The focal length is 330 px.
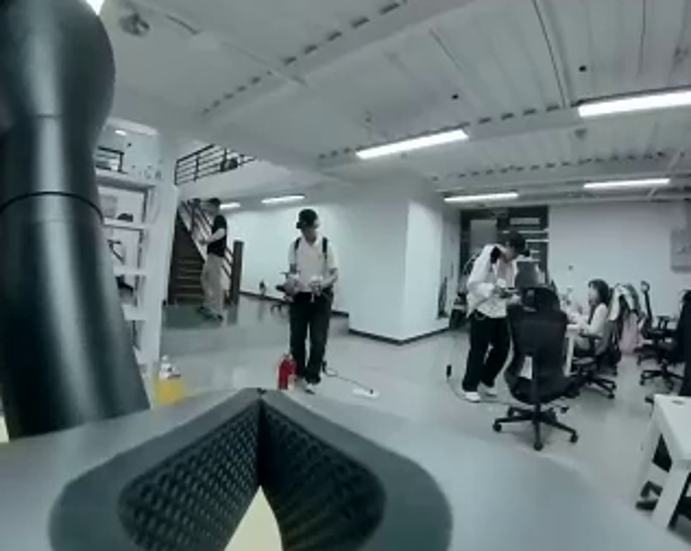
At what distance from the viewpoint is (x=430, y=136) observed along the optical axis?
10.104 feet

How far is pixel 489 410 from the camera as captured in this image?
122.14 inches

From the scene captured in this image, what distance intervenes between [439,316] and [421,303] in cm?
81.2

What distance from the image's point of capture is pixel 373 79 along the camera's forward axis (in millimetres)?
2755

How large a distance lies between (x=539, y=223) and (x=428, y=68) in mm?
4235

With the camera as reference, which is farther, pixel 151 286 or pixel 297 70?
pixel 151 286

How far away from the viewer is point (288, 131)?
4.038 m

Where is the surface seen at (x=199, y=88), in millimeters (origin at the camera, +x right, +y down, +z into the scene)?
(-1441, -1925, 2806)

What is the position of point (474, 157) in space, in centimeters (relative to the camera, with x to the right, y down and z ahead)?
(196.4, -167.9, 473.5)

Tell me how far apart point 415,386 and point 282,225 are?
352.7cm

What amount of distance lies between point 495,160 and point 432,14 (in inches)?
138.24

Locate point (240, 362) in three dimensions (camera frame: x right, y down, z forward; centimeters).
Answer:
(-115.9, 102.5, 364.3)

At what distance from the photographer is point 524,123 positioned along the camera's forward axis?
3.311 metres

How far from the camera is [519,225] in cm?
589.2

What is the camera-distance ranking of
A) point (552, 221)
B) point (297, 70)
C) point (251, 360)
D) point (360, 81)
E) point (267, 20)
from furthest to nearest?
point (552, 221) > point (251, 360) > point (360, 81) > point (297, 70) > point (267, 20)

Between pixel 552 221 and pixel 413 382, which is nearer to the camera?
pixel 413 382

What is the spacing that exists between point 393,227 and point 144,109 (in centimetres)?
404.2

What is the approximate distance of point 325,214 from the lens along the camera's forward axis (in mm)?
6169

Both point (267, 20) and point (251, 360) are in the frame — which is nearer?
point (267, 20)

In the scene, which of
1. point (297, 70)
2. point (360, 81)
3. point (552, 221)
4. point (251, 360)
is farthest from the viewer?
point (552, 221)

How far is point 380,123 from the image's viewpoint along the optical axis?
3.734 m

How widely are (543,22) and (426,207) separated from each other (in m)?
3.889

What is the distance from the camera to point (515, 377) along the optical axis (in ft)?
8.406
